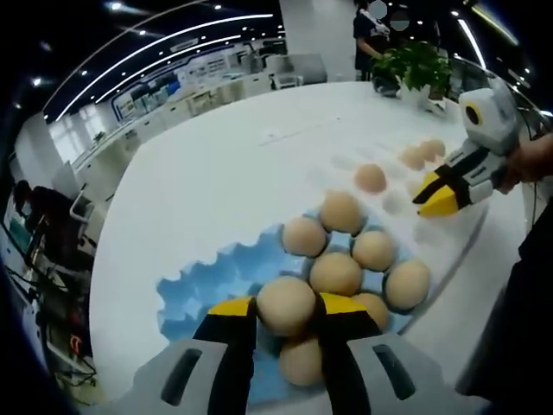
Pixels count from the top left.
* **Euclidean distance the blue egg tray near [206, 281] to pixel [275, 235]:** 8 cm
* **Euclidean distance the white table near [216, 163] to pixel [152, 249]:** 22 cm
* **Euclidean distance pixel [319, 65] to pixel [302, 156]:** 265 cm
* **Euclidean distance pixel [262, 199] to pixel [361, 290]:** 19 cm
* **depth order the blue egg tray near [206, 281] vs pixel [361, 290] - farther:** the blue egg tray near [206, 281]
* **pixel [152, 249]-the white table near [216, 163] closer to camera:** pixel [152, 249]
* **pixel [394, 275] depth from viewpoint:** 12 cm
